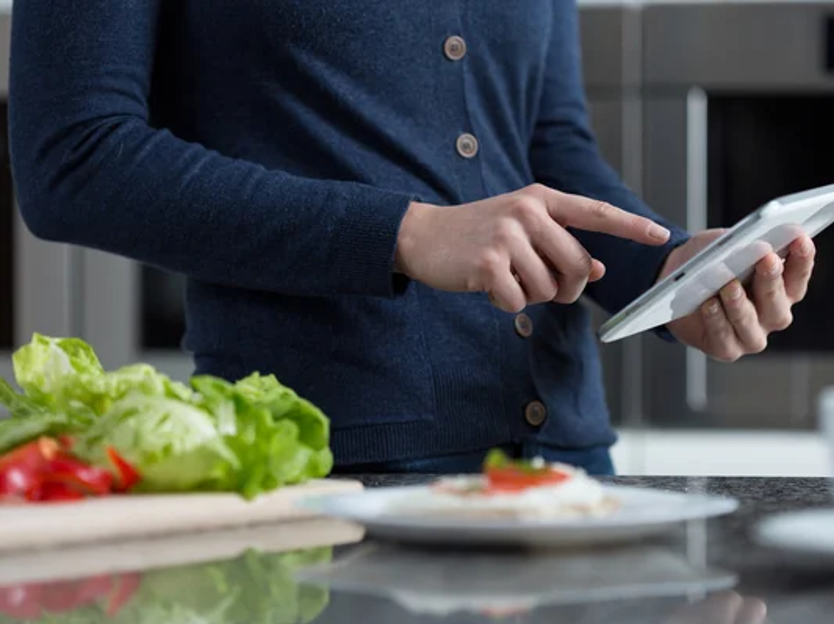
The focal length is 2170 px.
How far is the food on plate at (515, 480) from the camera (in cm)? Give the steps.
Edge pixels: (393, 504), (613, 509)
Physical span ≈ 12.1 cm
Apparent span = √((613 − 393)² + (509 − 504)²) = 220 px
Distance = focal length × physical span / apparent span = 2170 × 12.1 / 220 = 119.3 cm
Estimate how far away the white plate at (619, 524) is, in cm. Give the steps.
Edge pixels: (313, 504), (736, 504)
Physical span ≈ 23.1 cm
Apparent span = 736 − 313 = 423 px
Distance = focal length × physical span / apparent span = 2170 × 23.1 / 423 = 118.5 cm
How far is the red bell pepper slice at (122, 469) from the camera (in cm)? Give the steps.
Edge pixels: (111, 446), (120, 492)
Physical span ≈ 2.9 cm
Apparent span = √((120 − 111)² + (492 − 446)²) = 47 px
Distance = focal length × physical span / apparent span = 2170 × 2.9 / 47 = 133.9 cm
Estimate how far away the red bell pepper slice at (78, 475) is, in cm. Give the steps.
Edge pixels: (43, 484), (114, 484)
Physical span ≈ 4.3 cm
Apparent span = 114 − 43 = 71 px
Distance = focal length × physical span / apparent span = 2170 × 4.3 / 71 = 131.4 cm
